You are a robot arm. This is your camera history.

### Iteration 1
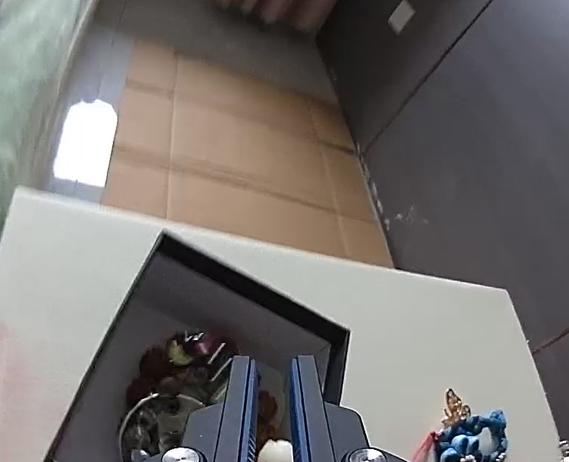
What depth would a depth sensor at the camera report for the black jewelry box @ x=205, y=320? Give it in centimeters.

about 23.3 cm

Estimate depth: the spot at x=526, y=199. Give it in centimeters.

about 80.0 cm

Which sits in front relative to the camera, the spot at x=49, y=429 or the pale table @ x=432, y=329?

the spot at x=49, y=429

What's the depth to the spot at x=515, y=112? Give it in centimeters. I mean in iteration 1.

about 85.2 cm

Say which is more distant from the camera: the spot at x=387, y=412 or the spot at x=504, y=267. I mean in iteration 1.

the spot at x=504, y=267


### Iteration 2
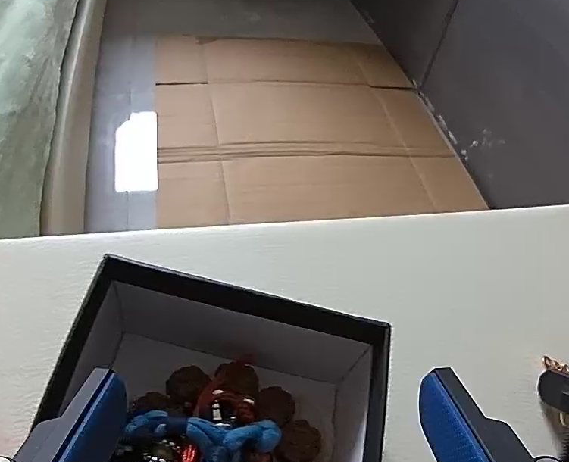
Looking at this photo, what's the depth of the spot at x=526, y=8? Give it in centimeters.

about 75.2 cm

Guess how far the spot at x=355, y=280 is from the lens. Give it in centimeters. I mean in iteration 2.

about 23.6 cm

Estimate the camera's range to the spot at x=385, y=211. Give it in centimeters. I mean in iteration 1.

about 117.4 cm

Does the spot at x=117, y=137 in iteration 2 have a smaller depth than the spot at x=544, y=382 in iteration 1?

no

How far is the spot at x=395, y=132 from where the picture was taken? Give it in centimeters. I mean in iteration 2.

about 104.9 cm

